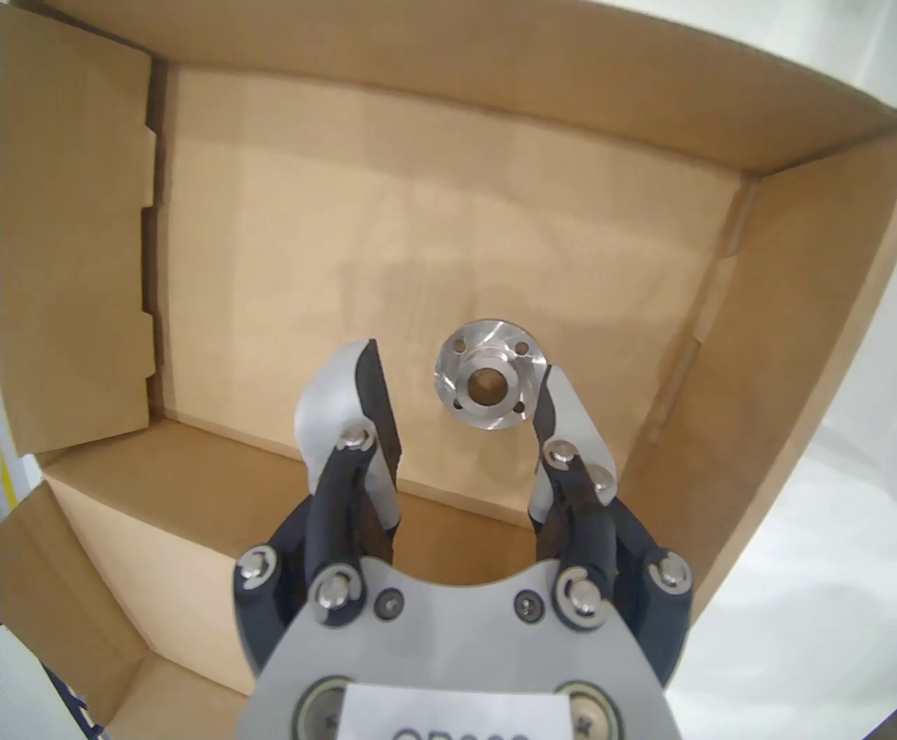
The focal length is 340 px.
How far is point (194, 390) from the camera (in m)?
0.20
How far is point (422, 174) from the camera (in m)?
0.15
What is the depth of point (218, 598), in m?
0.17
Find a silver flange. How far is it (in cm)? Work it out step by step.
Location: (485, 380)
Endpoints: (474, 426), (503, 321)
Size in the image = √((503 − 474)² + (426 − 321)²) = 109 px
Physical size ≈ 5.2 cm
Distance = focal length × physical size / size in the image = 340 × 5.2 / 109 = 16.2 cm
